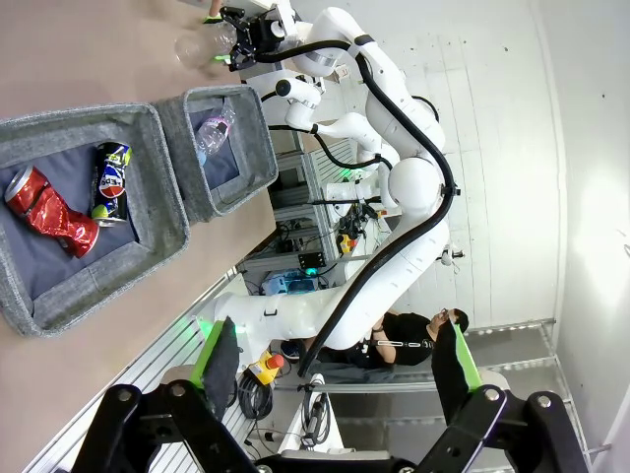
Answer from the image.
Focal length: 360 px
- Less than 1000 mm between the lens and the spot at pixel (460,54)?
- No
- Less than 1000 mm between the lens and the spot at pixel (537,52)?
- No
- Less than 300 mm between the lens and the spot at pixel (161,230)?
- No
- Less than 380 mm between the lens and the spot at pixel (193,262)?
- No
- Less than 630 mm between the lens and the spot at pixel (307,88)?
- No
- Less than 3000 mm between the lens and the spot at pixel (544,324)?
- No
